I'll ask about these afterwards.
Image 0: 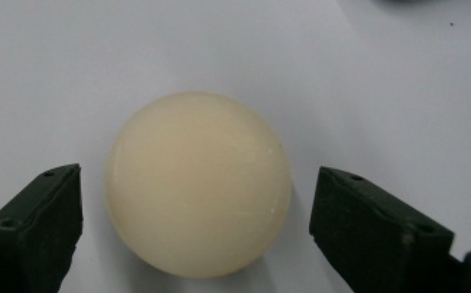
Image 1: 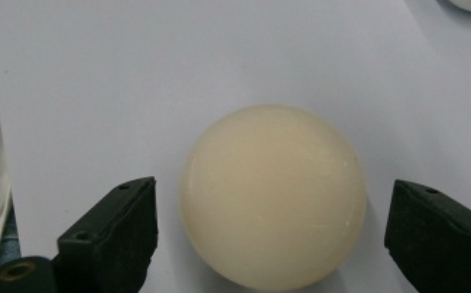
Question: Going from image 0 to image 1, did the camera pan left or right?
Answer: left

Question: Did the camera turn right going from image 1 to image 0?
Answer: yes

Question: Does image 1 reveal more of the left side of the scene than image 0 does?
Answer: yes

